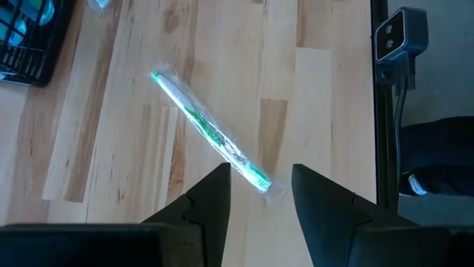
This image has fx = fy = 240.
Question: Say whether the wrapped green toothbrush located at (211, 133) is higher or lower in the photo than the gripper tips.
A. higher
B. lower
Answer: A

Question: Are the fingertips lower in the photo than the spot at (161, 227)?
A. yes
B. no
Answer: B

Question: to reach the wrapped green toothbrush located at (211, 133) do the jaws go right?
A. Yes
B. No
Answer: B

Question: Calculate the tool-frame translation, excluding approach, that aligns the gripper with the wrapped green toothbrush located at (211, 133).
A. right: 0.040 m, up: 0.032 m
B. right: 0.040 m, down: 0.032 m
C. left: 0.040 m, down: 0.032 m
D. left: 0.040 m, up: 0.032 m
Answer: C

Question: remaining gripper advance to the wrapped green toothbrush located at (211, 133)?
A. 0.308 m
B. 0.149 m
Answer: B

